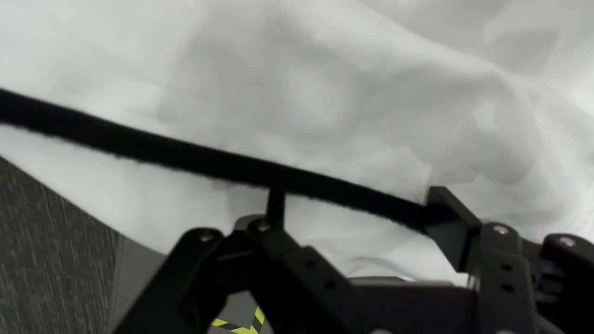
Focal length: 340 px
In terms of depth, which comes first from the camera: the black strip at (186,156) or the point at (47,259)? Use a full sentence.
Comparing the black strip at (186,156) and the point at (47,259), the smaller distance from the camera belongs to the black strip at (186,156).
camera distance: the point at (579,196) less than the point at (205,70)? (yes/no)
No
The point at (222,192) is less than 35 cm from camera, true? (yes/no)
Yes
Measure the black strip at (186,156) to the point at (579,196), straight line. Use a full sentence.
The straight-line distance between the black strip at (186,156) and the point at (579,196) is 18 cm.
What's the camera's distance to the point at (335,62)? Tell me briefly.
The scene depth at the point at (335,62) is 13 cm.
Compute the norm of the vector from the point at (335,62) to the point at (47,259). Use a full sentence.
Taking depth into account, the point at (335,62) and the point at (47,259) are 188 cm apart.
Is the camera more than 10 cm away from the point at (56,162)? (yes/no)
Yes
